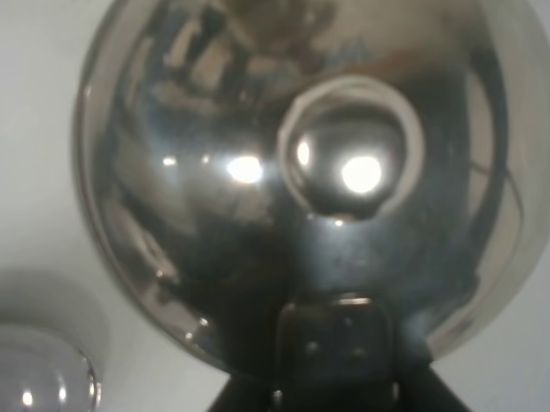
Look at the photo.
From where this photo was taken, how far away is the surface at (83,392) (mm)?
259 mm
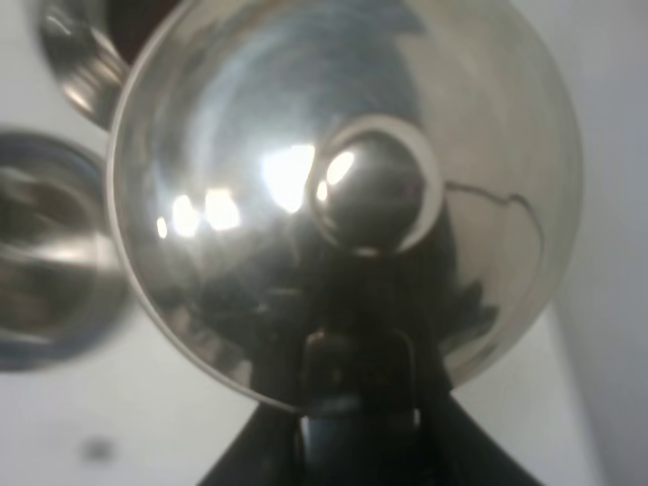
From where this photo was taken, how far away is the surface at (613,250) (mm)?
361 mm
